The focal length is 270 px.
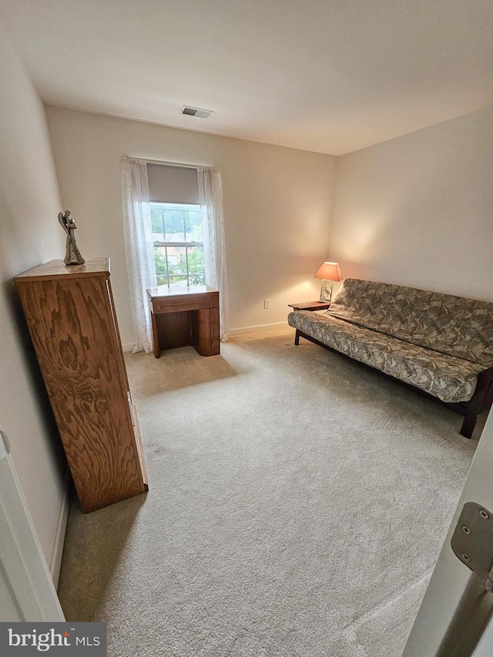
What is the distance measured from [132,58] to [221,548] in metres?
2.87

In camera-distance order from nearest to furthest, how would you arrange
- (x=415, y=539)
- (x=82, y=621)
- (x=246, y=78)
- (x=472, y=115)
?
1. (x=82, y=621)
2. (x=415, y=539)
3. (x=246, y=78)
4. (x=472, y=115)

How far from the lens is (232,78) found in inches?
77.9

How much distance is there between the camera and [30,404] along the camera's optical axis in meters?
1.15

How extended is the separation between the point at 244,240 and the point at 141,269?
53.7 inches

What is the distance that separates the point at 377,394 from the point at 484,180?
2.12m

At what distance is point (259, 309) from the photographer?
399 cm

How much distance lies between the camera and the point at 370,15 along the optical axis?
1406 mm

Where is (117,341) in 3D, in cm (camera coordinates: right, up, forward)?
(-62, -6, 130)

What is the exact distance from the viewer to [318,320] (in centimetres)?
314

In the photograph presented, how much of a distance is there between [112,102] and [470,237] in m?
3.46

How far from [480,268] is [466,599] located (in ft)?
9.93

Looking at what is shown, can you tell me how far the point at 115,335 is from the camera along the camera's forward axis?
4.23ft

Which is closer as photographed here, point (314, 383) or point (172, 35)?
point (172, 35)

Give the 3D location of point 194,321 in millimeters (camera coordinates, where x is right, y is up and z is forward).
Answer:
(-642, 86, 3338)

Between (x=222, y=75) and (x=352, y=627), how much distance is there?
10.2 feet

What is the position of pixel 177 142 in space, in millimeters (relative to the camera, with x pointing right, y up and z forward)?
(-746, 2016, 2926)

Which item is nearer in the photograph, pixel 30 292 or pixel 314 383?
pixel 30 292

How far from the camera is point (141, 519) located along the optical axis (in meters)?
1.34

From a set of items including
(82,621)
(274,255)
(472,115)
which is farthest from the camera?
(274,255)

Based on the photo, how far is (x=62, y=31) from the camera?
5.02 feet

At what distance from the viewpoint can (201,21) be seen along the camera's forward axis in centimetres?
145

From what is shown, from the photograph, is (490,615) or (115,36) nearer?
(490,615)
